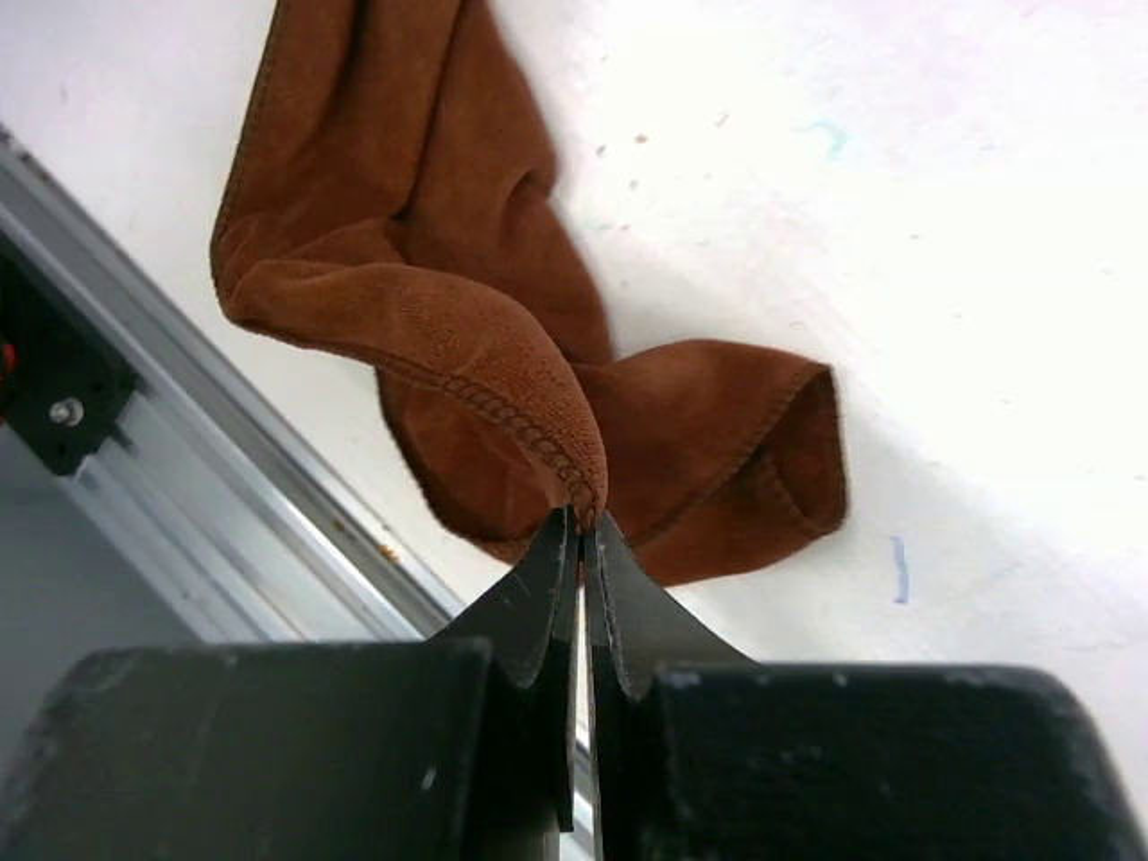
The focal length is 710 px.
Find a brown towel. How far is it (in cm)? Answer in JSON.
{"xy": [388, 232], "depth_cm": 26.9}
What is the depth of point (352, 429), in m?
0.305
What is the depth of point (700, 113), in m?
0.248
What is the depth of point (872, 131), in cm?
23.3
